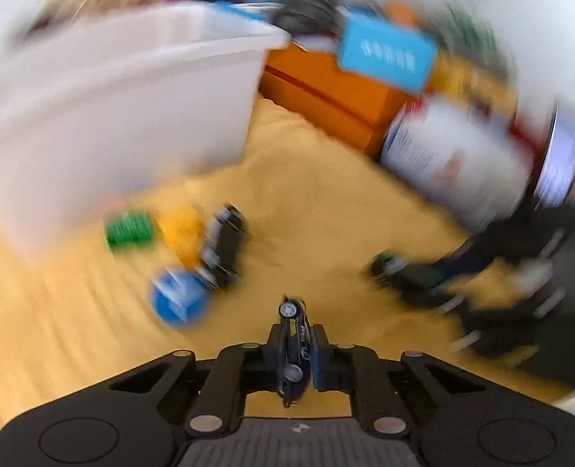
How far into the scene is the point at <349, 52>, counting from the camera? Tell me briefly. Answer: Around 278 millimetres.
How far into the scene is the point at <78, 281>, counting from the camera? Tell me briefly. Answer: Around 186 millimetres.
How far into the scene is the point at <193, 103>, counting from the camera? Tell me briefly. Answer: Around 212 millimetres.
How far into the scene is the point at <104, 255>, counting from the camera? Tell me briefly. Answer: Around 205 millimetres.
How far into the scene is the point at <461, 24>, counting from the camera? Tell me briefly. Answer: Around 314 millimetres.
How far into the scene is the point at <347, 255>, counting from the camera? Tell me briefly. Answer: Around 241 millimetres.
